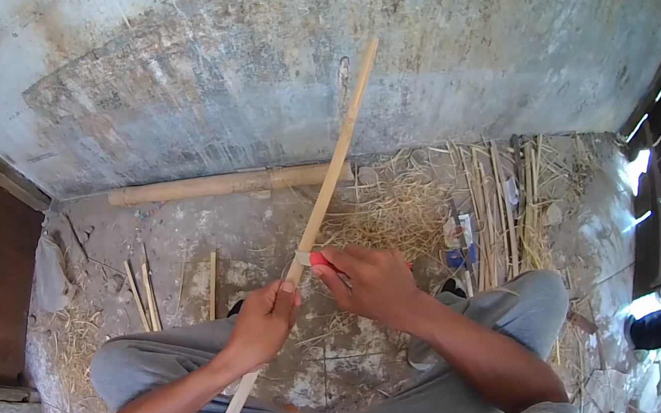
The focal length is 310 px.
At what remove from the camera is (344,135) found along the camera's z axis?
437 mm

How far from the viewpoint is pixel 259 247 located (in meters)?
0.859

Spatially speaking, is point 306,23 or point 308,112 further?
point 308,112

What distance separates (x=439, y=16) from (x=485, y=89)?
305 mm

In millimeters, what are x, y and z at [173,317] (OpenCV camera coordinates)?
(-439, 331, 765)

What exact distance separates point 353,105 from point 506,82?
596 millimetres

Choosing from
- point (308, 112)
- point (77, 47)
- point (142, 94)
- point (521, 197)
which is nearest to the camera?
point (77, 47)

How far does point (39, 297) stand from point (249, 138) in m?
1.009

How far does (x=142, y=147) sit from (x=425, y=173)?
87.6cm

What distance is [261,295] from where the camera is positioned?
1.116ft

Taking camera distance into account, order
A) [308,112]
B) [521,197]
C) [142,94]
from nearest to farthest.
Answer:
[142,94], [308,112], [521,197]

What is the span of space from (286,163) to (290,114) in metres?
0.214

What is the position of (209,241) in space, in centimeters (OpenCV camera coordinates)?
(-36.2, 10.9, 87.0)

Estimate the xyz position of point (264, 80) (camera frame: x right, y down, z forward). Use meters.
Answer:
(-0.146, -0.293, 0.658)

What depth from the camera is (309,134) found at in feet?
2.802

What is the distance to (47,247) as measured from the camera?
2.535ft

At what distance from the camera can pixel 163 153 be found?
81.8 centimetres

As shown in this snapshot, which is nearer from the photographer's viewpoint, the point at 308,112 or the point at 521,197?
the point at 308,112

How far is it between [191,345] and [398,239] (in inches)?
23.11

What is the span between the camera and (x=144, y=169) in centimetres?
86.8

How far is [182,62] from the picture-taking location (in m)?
0.557

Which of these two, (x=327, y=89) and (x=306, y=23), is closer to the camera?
(x=306, y=23)

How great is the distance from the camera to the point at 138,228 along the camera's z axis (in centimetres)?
88.6
